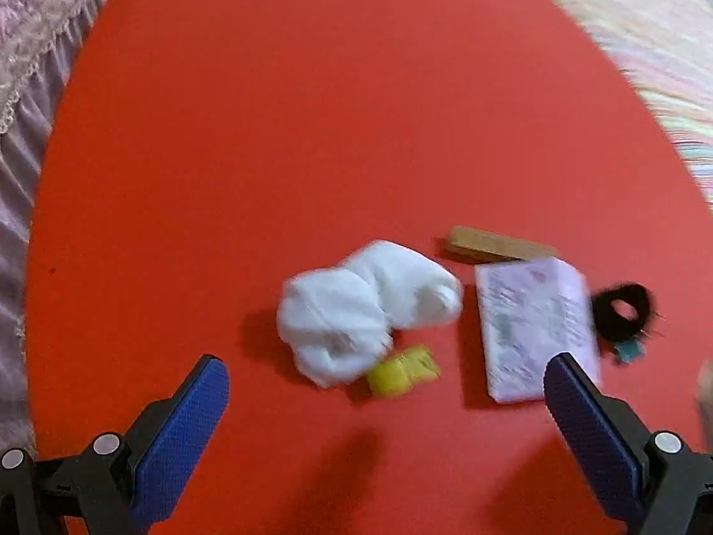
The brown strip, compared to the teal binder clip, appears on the left side in the image.
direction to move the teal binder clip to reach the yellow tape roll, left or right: left
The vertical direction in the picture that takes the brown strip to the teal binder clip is down.
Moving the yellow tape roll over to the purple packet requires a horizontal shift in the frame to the right.
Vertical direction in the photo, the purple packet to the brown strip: up.
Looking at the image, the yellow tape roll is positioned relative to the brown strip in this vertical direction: down.
